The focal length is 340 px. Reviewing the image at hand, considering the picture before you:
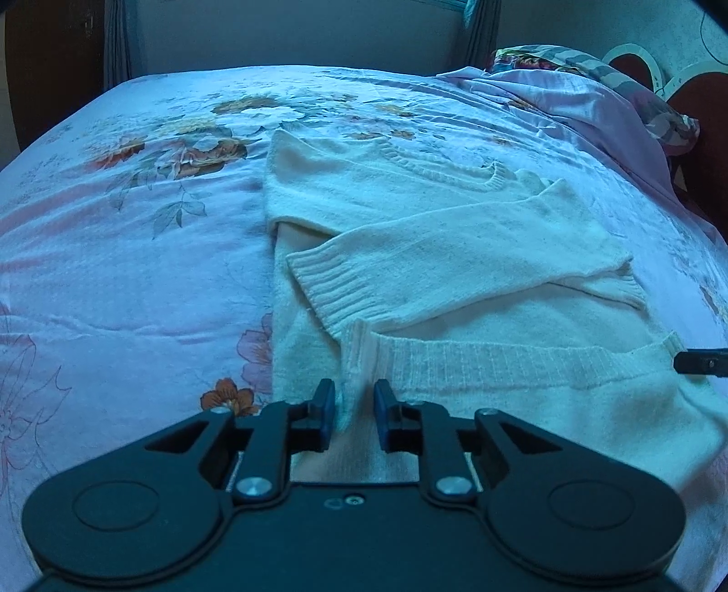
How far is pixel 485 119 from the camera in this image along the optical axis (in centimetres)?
62.2

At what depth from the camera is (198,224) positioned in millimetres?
254

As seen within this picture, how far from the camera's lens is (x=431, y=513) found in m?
0.053

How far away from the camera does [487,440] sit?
8.1 cm

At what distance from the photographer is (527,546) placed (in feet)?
0.132

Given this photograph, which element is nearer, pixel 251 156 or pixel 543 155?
pixel 251 156

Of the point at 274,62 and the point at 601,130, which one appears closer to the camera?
the point at 601,130

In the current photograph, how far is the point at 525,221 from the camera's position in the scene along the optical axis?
31.4cm

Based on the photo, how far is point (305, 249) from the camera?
231 mm

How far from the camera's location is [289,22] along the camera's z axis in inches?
48.56

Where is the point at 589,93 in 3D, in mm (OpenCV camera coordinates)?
(624, -574, 599)

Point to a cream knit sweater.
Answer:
[436,236]

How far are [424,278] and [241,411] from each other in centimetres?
14.2

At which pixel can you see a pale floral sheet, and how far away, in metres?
(136, 255), 0.222 metres

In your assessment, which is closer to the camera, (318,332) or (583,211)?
(318,332)

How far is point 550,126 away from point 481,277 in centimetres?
75.2

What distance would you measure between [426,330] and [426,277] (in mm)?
45

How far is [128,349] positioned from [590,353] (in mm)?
300

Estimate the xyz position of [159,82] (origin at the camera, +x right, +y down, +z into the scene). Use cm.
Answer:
(-58.3, -67.1, 71.1)
